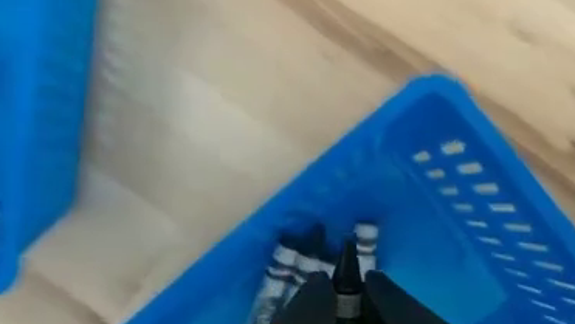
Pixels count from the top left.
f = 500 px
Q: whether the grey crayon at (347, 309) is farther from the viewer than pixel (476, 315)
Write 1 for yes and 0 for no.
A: 0
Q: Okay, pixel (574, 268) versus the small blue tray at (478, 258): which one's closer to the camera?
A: Pixel (574, 268) is closer to the camera.
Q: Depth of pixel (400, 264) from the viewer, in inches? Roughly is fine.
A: The camera is 7 inches from pixel (400, 264).
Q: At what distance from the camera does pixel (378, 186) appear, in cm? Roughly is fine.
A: The camera is 17 centimetres from pixel (378, 186).
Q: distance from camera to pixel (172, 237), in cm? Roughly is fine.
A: Looks like 18 centimetres.
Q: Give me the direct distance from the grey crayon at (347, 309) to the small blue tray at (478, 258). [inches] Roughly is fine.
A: About 4 inches, straight-line.
